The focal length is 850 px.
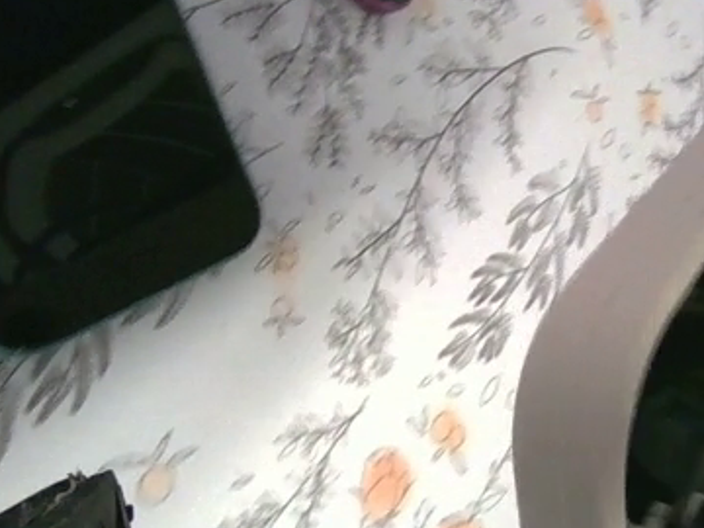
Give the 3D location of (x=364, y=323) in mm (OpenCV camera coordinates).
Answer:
(5, 16, 241)

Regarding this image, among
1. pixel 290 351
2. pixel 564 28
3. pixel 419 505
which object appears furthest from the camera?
pixel 564 28

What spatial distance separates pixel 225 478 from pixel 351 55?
120 mm

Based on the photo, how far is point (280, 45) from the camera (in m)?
0.23

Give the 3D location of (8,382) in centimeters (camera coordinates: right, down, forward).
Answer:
(-6.8, 2.4, 18.7)

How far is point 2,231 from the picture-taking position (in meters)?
0.18

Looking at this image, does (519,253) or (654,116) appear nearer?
(519,253)

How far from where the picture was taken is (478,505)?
26.0 cm

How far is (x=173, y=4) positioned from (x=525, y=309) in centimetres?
14.6

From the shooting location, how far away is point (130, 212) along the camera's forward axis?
0.646 ft

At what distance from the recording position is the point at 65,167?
19.0 centimetres

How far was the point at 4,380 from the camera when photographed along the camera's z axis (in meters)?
0.19

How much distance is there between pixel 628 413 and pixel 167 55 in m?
0.16

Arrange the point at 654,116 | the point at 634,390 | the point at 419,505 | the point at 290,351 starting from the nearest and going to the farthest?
1. the point at 634,390
2. the point at 290,351
3. the point at 419,505
4. the point at 654,116

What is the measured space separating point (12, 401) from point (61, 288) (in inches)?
0.97

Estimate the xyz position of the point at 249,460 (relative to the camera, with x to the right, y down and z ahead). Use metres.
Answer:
(-0.024, 0.048, 0.216)

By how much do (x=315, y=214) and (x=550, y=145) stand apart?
0.11 m

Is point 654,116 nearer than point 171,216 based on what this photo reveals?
No

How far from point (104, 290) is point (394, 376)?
0.287 ft

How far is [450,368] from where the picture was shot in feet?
0.85

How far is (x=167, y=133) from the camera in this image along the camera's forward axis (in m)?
0.20

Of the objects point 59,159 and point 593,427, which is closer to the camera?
point 593,427

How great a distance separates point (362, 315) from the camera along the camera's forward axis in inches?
9.47
